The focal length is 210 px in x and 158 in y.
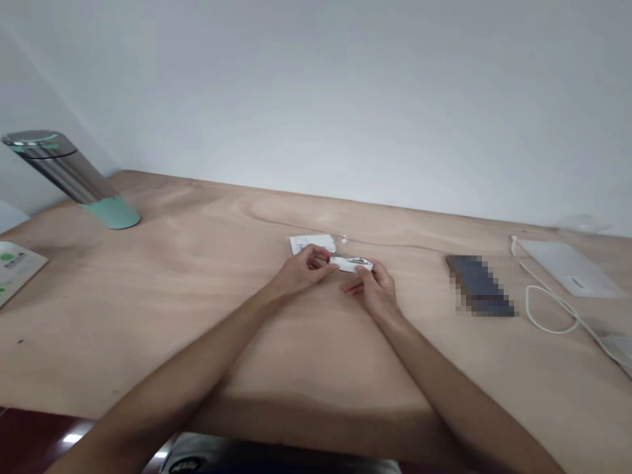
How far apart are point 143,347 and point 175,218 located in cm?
33.9

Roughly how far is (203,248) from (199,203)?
19.2 cm

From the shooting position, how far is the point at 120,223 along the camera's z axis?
0.422 m

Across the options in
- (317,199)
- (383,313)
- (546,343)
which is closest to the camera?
(383,313)

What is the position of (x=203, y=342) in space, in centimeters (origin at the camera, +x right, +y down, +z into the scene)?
(-13.9, 17.3, 25.0)

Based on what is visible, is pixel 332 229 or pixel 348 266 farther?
pixel 332 229

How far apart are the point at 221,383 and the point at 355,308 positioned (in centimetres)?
23.6

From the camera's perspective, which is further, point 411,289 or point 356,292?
point 411,289

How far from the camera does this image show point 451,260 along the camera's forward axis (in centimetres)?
47.4

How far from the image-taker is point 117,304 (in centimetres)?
31.4

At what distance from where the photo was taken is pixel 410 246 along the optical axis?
0.504m

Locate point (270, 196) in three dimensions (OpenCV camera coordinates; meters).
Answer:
(-0.134, -0.155, 0.597)

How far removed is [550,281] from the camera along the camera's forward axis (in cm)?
48.3

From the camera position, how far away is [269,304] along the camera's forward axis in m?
0.305

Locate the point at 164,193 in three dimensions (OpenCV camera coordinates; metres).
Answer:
(-0.397, -0.150, 0.530)

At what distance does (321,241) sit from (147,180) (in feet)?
1.802

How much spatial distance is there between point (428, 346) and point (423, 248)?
29.4 cm

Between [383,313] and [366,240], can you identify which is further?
[366,240]

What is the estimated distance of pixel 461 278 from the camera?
44.9cm

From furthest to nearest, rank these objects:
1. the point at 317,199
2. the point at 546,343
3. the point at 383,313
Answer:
1. the point at 317,199
2. the point at 546,343
3. the point at 383,313

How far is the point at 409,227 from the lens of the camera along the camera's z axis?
549 millimetres

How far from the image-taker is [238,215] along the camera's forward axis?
512mm

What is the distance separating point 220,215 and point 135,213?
0.172m
